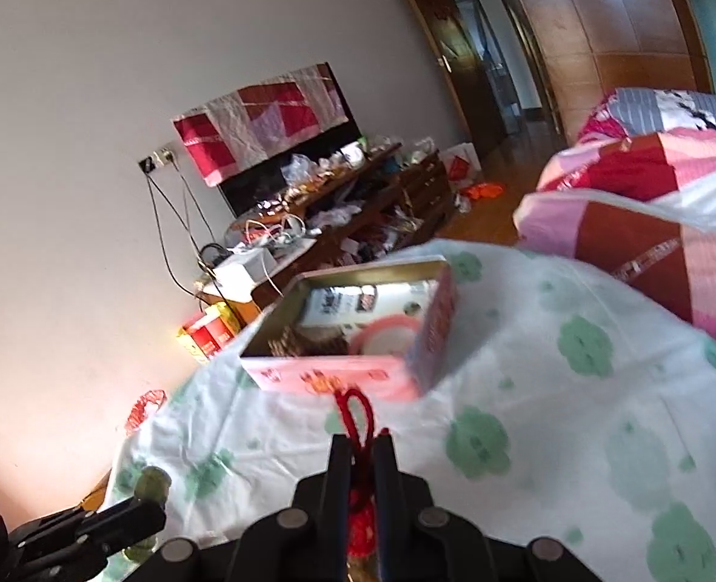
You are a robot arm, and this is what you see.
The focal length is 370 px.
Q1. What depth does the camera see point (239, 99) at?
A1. It's 143.7 cm away.

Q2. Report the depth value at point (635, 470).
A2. About 15.2 cm from the camera.

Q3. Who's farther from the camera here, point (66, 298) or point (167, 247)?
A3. It's point (167, 247).

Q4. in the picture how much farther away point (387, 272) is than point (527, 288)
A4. Roughly 7.8 cm.

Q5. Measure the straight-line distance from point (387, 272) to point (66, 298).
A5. 140.4 cm

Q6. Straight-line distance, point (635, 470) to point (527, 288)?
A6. The distance is about 21.3 cm.

